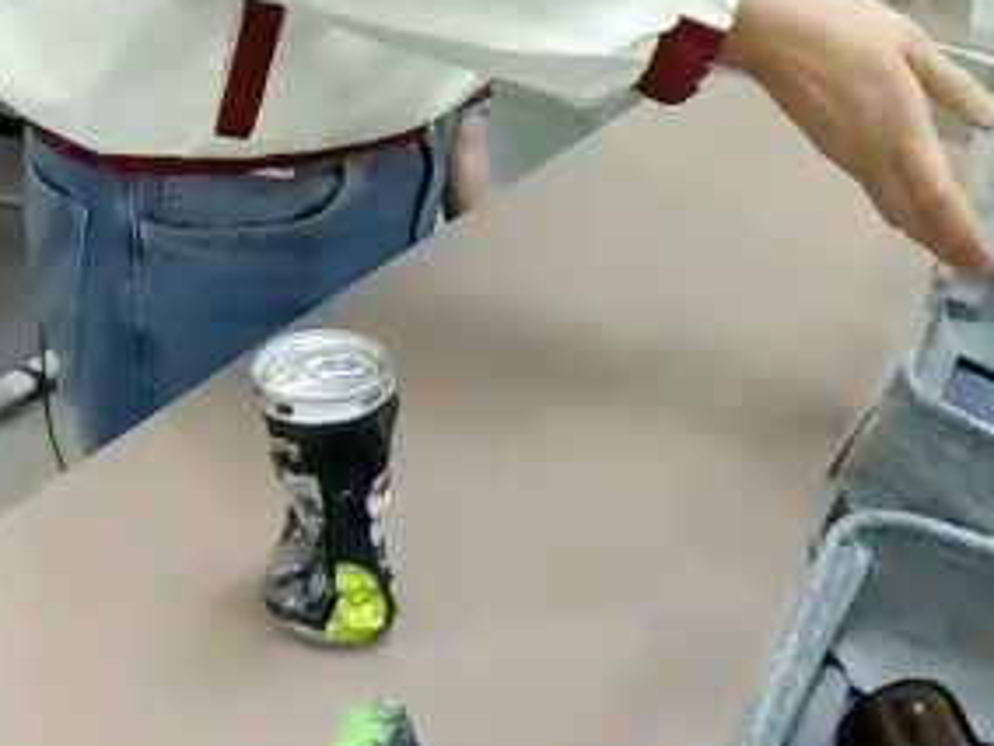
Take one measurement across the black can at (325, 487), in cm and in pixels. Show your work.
True size ≈ 13.2 cm
Edge pixels: (325, 330), (325, 639)
Size in the image = 639 − 330 = 309 px
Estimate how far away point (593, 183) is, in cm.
99.5
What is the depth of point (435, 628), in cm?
55.5
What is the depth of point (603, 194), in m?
0.98
